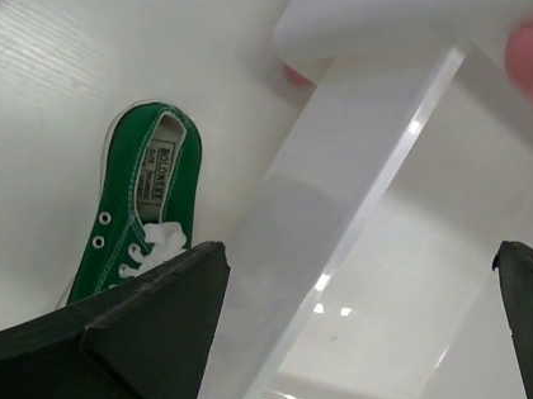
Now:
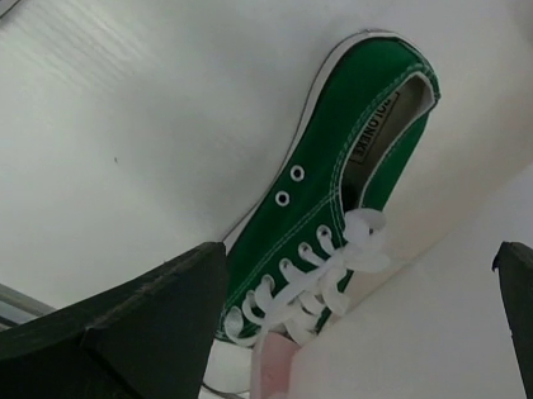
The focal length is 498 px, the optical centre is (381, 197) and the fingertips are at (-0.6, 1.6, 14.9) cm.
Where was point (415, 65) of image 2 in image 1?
[163, 108]
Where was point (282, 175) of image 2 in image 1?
[94, 225]
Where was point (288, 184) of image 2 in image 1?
[100, 228]
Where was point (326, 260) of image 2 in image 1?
[139, 267]
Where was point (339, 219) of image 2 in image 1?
[141, 233]
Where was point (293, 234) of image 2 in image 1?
[112, 263]
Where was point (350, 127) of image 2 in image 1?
[132, 167]
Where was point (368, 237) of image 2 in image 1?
[166, 239]
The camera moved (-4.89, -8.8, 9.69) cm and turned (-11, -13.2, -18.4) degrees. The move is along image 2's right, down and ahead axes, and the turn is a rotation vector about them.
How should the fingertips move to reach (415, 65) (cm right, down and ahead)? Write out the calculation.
Match in image 1: (163, 108)
Lens distortion: small
Corrected for the turn = (163, 108) rotated by (11, 13.2, 18.4) degrees = (332, -33)
Parallax in y = -33 - 65 = -98 px
Pixels from centre = -33 - 197 = -230 px
Depth = (focal length * move down - pixels from centre * move ahead) / parallax = (498 * (-8.8) - (-230) * 9.69) / (-98) = (-4382.4 - (-2228.7)) / (-98) = -2153.7 / (-98) = 22.0 cm
Right of the camera = (x - centre x) * depth / focal length = (415 - 381) * 22.0 / 498 = 1.5 cm
Down from the camera = (y - centre y) * depth / focal length = (65 - 197) * 22.0 / 498 = -5.8 cm
Offset = (right, down, depth) - fingertips = (1.5, -5.8, 22.0) - (-0.6, 1.6, 14.9) = (2.1, -7.4, 7.1) cm
Between the fingers? no
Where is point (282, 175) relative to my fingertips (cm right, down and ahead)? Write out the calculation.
Match in image 1: (94, 225)
Lens distortion: small
Corrected for the turn = (94, 225) rotated by (11, 13.2, 18.4) degrees = (245, 64)
Parallax in y = 64 - 175 = -111 px
Pixels from centre = 64 - 197 = -133 px
Depth = (focal length * move down - pixels from centre * move ahead) / parallax = (498 * (-8.8) - (-133) * 9.69) / (-111) = (-4382.4 - (-1288.77)) / (-111) = -3093.63 / (-111) = 27.9 cm
Right of the camera = (x - centre x) * depth / focal length = (282 - 381) * 27.9 / 498 = -5.5 cm
Down from the camera = (y - centre y) * depth / focal length = (175 - 197) * 27.9 / 498 = -1.2 cm
Offset = (right, down, depth) - fingertips = (-5.5, -1.2, 27.9) - (-0.6, 1.6, 14.9) = (-4.9, -2.8, 13.0) cm
Between the fingers? no
